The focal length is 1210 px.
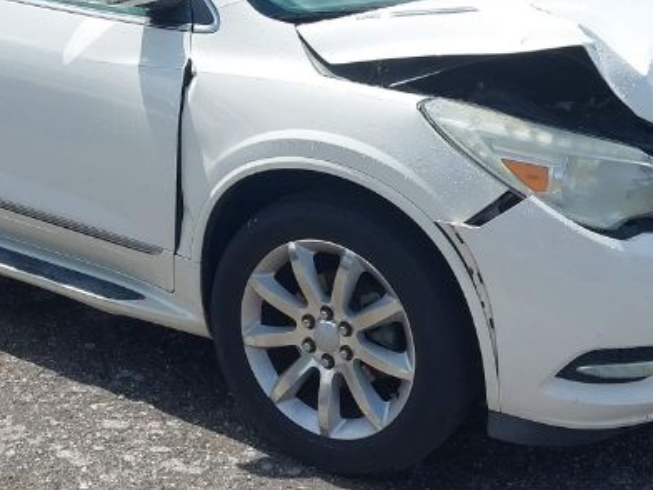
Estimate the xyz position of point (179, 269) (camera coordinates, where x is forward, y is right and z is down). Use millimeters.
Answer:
(3809, -464, 76)

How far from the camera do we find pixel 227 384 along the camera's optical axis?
162 inches

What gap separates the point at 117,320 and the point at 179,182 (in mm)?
1215

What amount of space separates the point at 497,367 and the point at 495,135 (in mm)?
618

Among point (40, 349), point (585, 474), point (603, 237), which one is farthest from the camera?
point (40, 349)

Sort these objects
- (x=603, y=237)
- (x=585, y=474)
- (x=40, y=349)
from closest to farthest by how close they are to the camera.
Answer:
1. (x=603, y=237)
2. (x=585, y=474)
3. (x=40, y=349)

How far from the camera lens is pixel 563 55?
10.9 ft

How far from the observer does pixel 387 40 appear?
11.3 feet

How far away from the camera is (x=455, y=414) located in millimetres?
3371

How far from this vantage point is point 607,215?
319 centimetres

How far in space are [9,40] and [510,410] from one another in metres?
2.05

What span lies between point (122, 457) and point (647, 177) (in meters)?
1.73

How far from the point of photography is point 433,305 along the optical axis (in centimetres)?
329

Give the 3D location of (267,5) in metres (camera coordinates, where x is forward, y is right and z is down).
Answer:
(3.69, -0.18, -0.74)

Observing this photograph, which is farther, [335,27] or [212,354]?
[212,354]

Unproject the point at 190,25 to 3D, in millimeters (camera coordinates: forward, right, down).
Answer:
(3717, -421, -680)

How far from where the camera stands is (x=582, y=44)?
3.26m

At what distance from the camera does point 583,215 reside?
317 cm

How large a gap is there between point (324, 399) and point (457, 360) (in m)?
0.45

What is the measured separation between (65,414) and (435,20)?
1.73m

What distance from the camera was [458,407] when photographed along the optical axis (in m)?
3.37

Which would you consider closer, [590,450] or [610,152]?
[610,152]

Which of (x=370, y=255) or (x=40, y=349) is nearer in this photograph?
(x=370, y=255)
